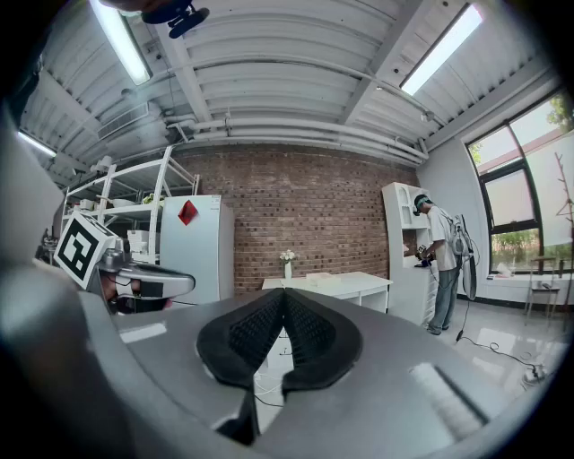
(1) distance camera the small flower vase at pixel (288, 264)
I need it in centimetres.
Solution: I'd estimate 148.3 centimetres.
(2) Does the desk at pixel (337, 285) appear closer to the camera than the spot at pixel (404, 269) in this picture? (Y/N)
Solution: Y.
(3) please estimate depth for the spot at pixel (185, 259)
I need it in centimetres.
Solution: Depth: 86.1 centimetres.
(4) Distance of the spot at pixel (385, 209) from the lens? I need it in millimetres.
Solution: Somewhere near 1736 millimetres.
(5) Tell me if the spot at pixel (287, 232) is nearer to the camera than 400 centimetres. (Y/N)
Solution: Y.
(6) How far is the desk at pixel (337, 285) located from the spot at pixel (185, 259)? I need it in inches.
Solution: Roughly 51.8 inches.
